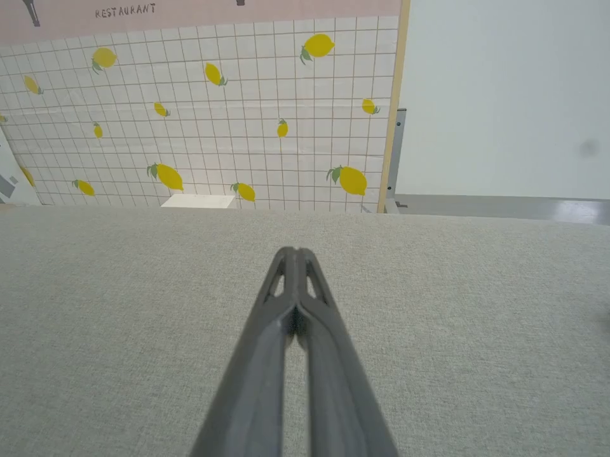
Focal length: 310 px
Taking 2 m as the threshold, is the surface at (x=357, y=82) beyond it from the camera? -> No.
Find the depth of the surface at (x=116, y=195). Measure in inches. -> Around 42.5 in.
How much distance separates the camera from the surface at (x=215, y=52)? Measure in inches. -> Roughly 31.7 in from the viewpoint.
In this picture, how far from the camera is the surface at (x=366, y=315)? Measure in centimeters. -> Looks like 28.2 cm.
